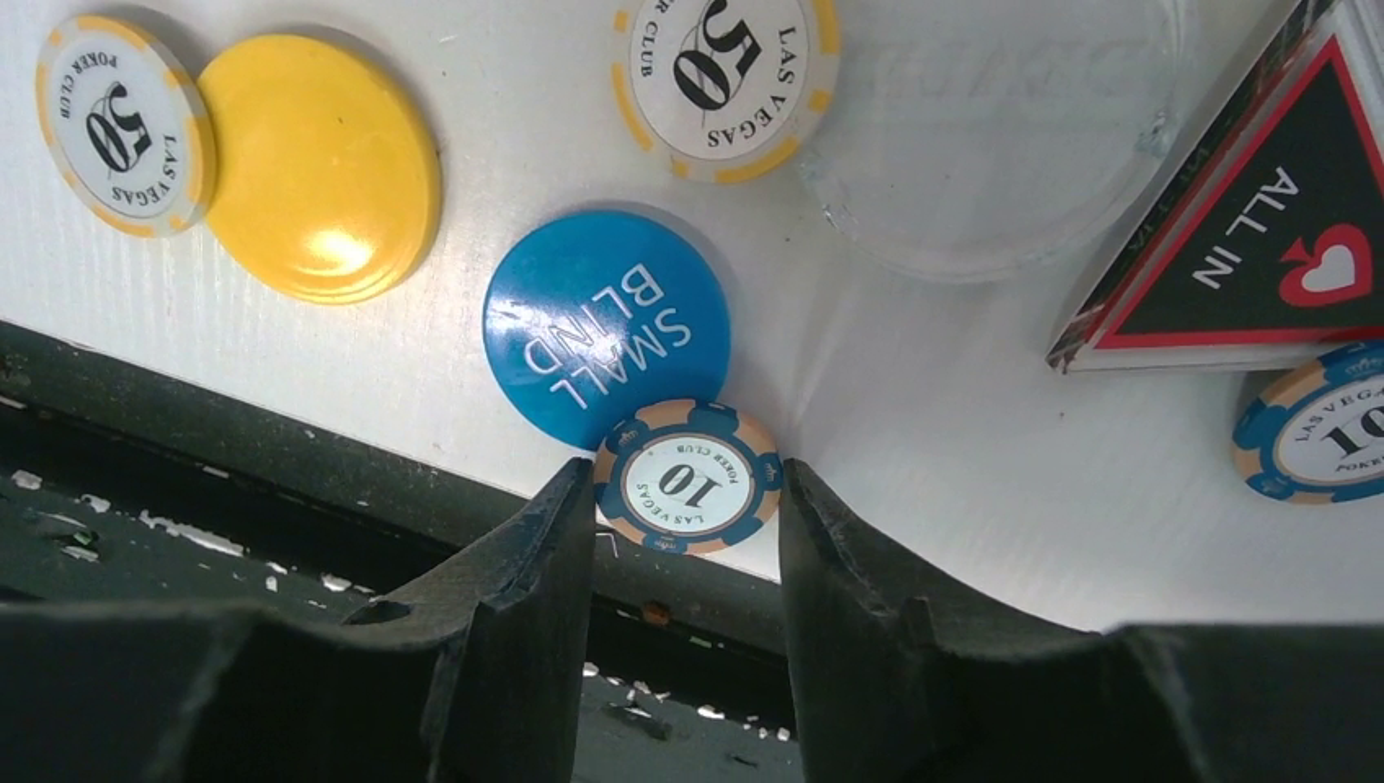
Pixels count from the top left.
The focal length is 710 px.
**Question:** Determine the physical width of the blue button at pixel <607, 317>.
(1) 3.8 inches
(2) 1.0 inches
(3) 2.0 inches
(4) 7.4 inches
**Answer:** (3) 2.0 inches

**Question:** Using depth, how far is the yellow button at pixel <323, 211> from the poker chip at pixel <689, 468>?
(1) 3.4 inches
(2) 2.0 inches
(3) 5.9 inches
(4) 1.2 inches
**Answer:** (1) 3.4 inches

**Question:** What's the camera depth reading for the yellow button at pixel <323, 211>?
(1) 5.3 inches
(2) 9.2 inches
(3) 15.8 inches
**Answer:** (1) 5.3 inches

